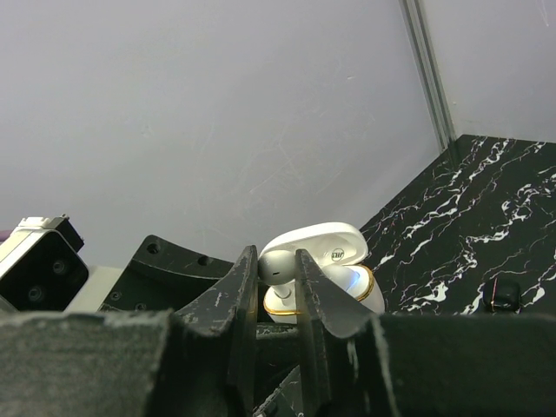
<question>Estimate the distance that separates pixel 384,118 and pixel 278,219. Report lengths in centimetres. Round it. Leave out the unit.</question>
<answer>33</answer>
<question>Estimate how far from the lens pixel 384,118 is. Report lengths in centimetres. Round it. Leave out the unit.</question>
<answer>76</answer>
<question>For this image, is the camera closer to pixel 54,184 or not, when compared with pixel 477,36? (yes/no)</question>
<answer>yes</answer>
